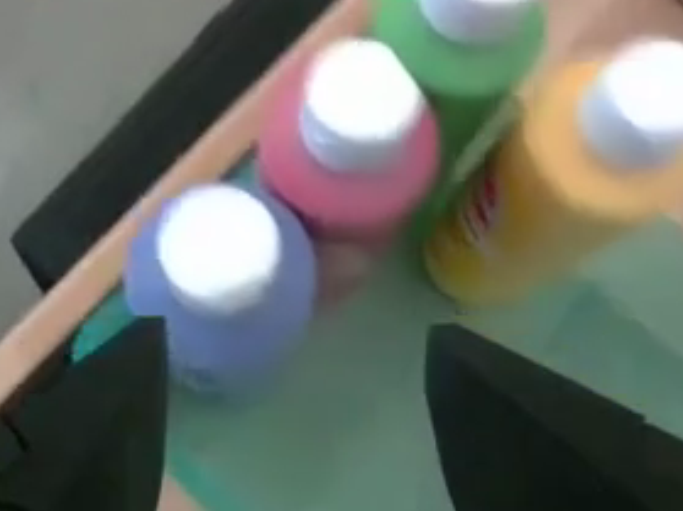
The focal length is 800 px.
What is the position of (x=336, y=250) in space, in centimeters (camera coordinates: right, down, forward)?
(-0.2, -0.2, 24.0)

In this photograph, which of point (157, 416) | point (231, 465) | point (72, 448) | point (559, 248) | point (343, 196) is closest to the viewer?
point (72, 448)

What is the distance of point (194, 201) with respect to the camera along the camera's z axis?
0.583 feet

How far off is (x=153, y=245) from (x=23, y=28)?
1.216 meters

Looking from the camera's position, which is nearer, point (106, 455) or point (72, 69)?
point (106, 455)

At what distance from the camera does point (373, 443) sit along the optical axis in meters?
0.329

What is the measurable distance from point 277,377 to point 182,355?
13.4 centimetres

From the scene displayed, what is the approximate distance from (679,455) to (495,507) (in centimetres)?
2.3

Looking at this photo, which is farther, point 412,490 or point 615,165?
point 412,490

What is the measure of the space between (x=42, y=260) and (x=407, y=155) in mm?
570

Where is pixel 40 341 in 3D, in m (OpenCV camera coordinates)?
(-0.123, 0.035, 0.313)

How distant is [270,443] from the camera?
0.324 meters

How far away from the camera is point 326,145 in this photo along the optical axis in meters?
0.198

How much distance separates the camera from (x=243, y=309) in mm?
183

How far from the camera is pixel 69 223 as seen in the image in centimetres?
71.1

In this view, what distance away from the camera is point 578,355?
1.150ft

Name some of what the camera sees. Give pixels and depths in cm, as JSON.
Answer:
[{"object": "blue bottle", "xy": [219, 279], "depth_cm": 17.6}]

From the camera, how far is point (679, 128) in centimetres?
19.9
